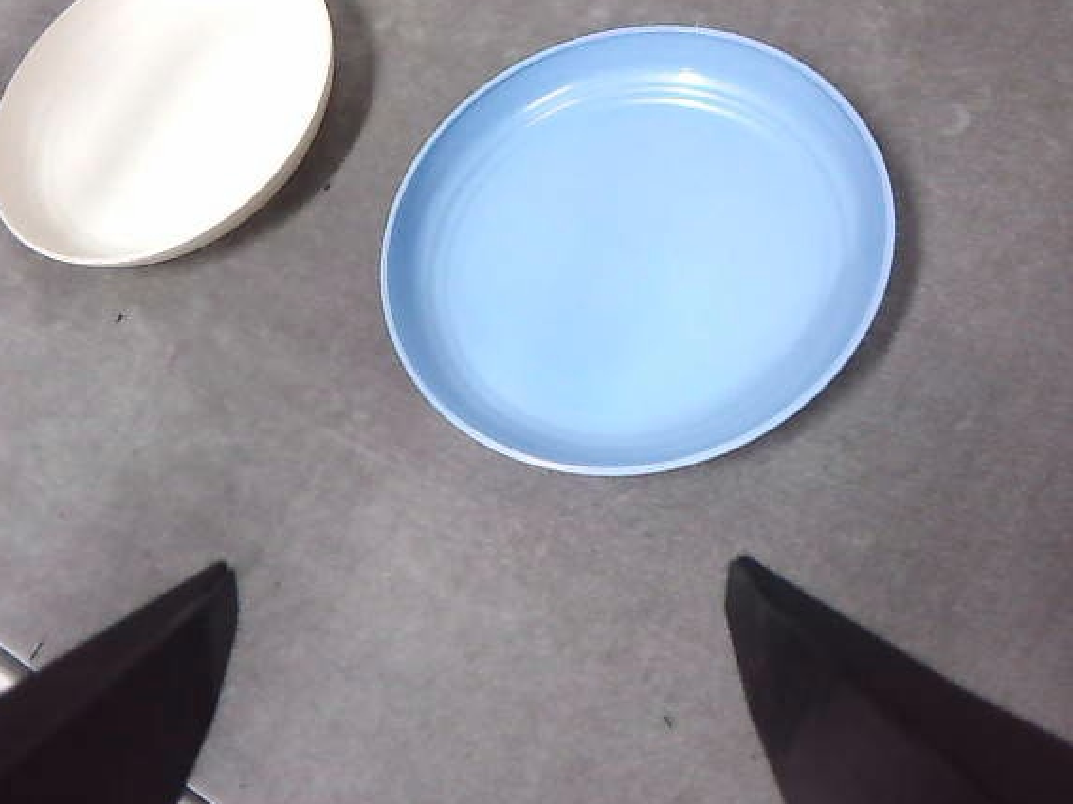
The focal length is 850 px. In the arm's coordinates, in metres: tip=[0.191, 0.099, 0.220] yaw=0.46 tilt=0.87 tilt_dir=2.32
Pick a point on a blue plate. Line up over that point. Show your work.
Blue plate: pixel (639, 247)
Going straight down, the gripper lands at: (665, 713)
Offset right in the image ≈ 0.007 m, after correcting for the viewing angle (in raw pixels, the point is left of the landing spot)
Offset up in the image ≈ 0.179 m
Image right, in the arm's axes = (cos(yaw), sin(yaw)) = (cos(0.46), sin(0.46)) = (0.896, 0.444)
Image up, in the arm's axes = (-sin(yaw), cos(yaw)) = (-0.444, 0.896)
Move = offset right × image right + offset up × image up = 0.007 × (0.896, 0.444) + 0.179 × (-0.444, 0.896) = (-0.073, 0.163) m
Target = tip + move = (0.191, 0.099) + (-0.073, 0.163) = (0.118, 0.262) m
Distance to move = √((-0.073)² + 0.163²) = 0.179 m
Lined up to begin with (within 0.02 m)? 0.179 ≥ 0.02, so no
